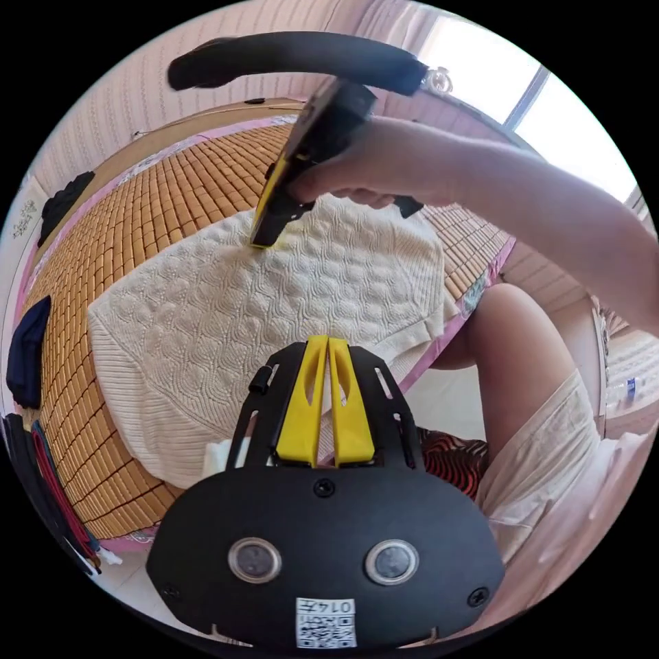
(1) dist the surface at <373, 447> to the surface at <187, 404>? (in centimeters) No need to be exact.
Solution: I'd say 20 cm.
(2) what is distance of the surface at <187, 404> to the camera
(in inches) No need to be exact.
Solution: Estimated at 6 in.
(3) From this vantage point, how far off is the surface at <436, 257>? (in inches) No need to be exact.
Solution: 10 in, roughly.
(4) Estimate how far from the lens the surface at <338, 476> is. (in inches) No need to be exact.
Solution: About 2 in from the camera.
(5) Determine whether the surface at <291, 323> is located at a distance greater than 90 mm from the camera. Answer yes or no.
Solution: yes
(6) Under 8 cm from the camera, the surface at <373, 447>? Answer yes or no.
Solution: yes
